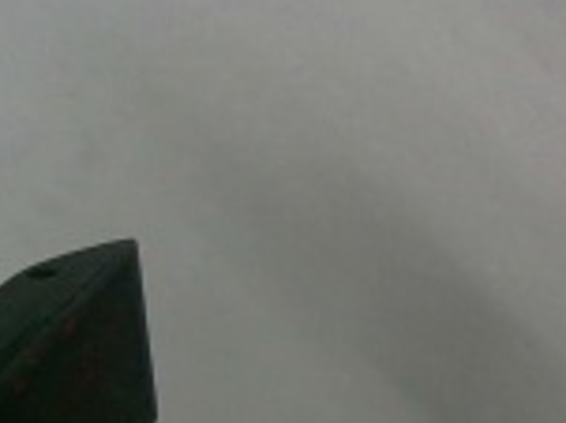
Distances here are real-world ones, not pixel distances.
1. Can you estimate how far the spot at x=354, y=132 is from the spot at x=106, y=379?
7.0 centimeters
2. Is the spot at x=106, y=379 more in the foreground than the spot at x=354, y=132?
Yes
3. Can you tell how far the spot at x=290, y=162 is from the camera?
14.9 centimeters
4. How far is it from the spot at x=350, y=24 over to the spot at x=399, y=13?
0.9 centimeters
